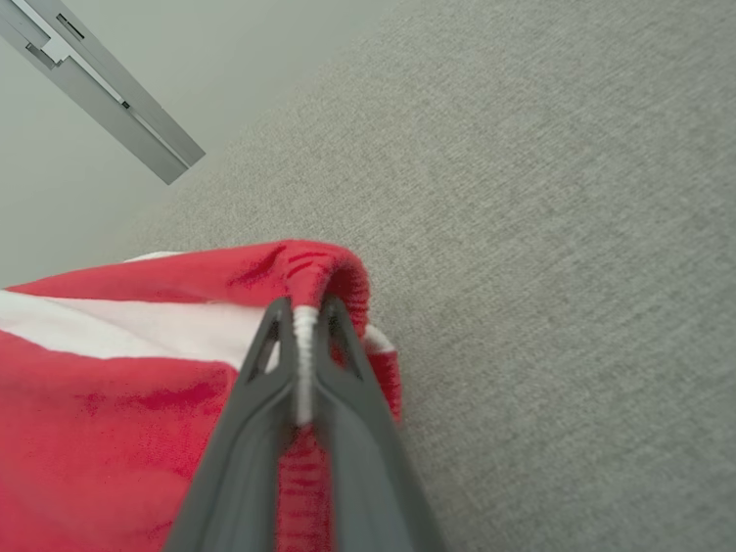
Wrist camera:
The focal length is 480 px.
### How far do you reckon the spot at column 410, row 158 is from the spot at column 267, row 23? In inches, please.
19.0 in.

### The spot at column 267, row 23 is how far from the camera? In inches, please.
22.8 in.

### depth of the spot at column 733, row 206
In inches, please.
5.1 in.

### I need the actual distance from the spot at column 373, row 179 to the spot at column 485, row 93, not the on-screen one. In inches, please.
2.2 in.

